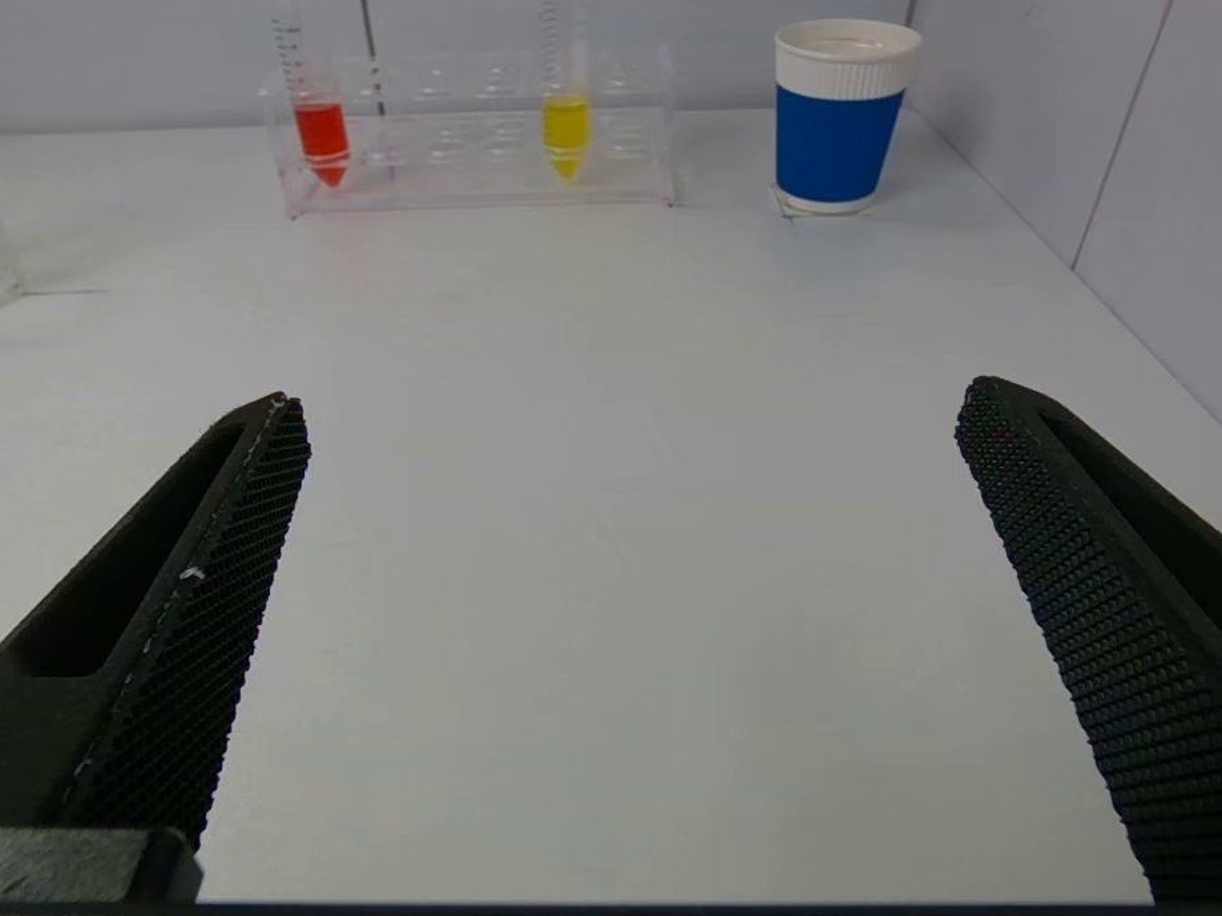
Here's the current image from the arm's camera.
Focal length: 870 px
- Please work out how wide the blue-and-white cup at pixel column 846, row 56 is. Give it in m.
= 0.064
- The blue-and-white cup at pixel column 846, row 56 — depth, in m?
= 0.444
